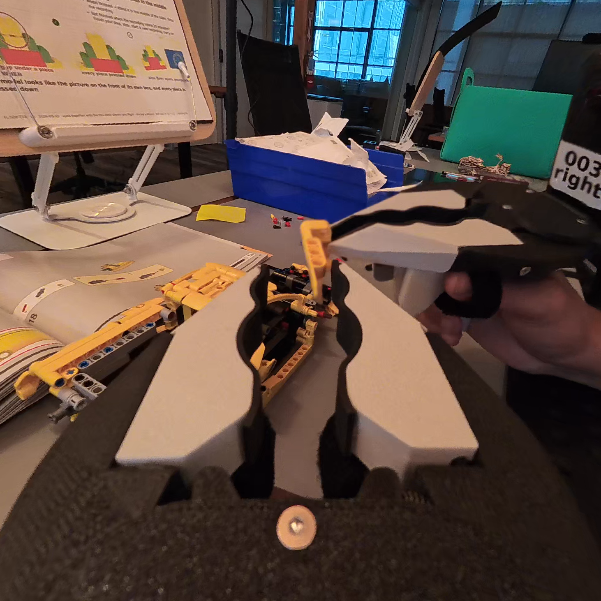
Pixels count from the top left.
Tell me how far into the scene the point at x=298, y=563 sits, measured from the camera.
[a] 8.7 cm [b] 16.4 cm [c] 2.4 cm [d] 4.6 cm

d

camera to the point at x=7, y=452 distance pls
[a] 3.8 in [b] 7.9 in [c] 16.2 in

b

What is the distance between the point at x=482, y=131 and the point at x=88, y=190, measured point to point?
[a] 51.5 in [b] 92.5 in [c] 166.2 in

b

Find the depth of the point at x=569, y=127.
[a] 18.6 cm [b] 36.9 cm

a

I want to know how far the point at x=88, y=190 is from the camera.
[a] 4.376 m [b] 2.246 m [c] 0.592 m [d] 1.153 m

b

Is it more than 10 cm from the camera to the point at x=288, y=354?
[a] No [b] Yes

b

